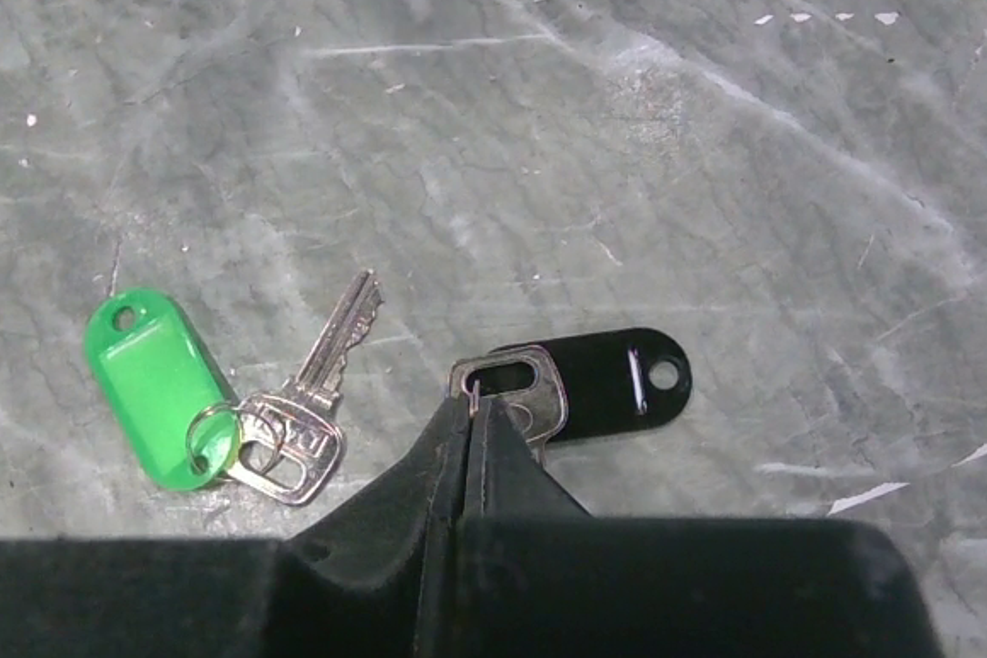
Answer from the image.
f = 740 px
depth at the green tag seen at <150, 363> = 16.0 cm
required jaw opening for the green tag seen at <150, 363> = 2.3 cm
